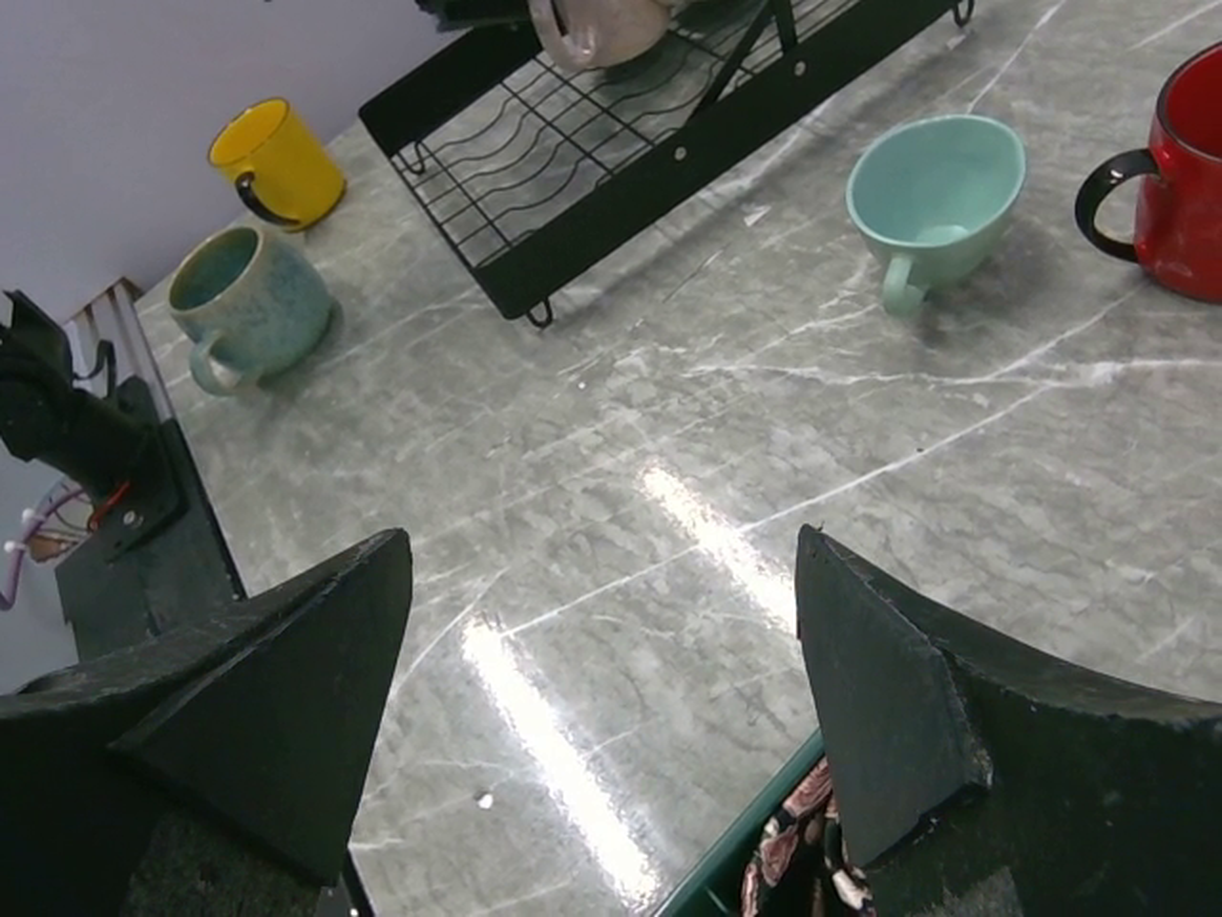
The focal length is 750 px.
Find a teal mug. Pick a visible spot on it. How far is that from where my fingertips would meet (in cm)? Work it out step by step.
Where the fingertips would meet: at (598, 548), depth ≈ 14.9 cm
Teal mug: at (252, 304), depth ≈ 54.4 cm
Ahead = object depth − fingertip depth = 54.4 − 14.9 = 39.5 cm
Right of the fingertips ≈ -26.7 cm
Down from the fingertips ≈ -12.8 cm
Total distance = √(ahead² + right² + down²) = √(39.5² + (-26.7)² + (-12.8)²) = 49.4 cm
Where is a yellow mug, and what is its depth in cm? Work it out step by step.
Location: (281, 172)
Edges: (237, 119), (320, 218)
Apparent size = √((320 − 237)² + (218 − 119)²) = 129 px
Real size ≈ 11.5 cm
Depth = focal length × real size ÷ apparent size = 750 × 11.5 ÷ 129 = 66.9 cm
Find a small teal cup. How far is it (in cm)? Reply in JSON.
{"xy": [936, 186], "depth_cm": 41.8}
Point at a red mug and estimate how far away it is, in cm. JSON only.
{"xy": [1177, 230], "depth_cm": 33.6}
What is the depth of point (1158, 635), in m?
0.297
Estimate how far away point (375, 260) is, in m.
0.641
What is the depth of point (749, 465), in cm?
40.5
